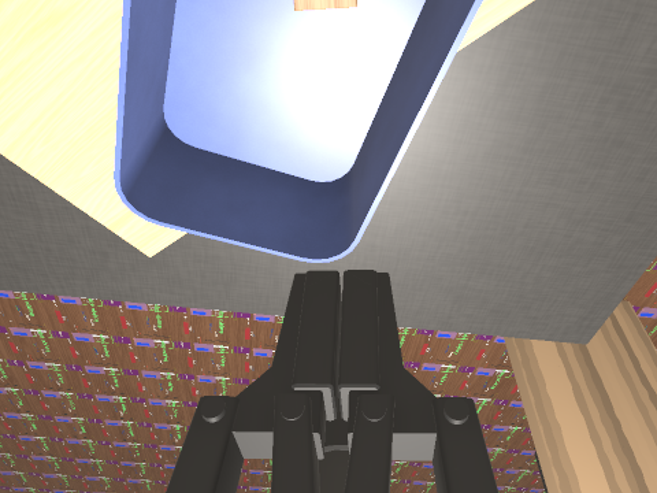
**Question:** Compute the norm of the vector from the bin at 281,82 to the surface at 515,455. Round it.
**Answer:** Around 262 cm, point to point.

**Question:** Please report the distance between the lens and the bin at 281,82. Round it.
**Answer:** 26 cm.

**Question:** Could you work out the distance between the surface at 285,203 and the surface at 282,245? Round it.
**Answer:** ~4 cm

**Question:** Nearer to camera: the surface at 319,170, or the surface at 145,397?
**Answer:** Looks like the surface at 319,170.

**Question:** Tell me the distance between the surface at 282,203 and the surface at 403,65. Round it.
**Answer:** It's about 10 cm.

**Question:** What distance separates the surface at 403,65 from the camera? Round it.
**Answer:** Estimated at 24 cm.

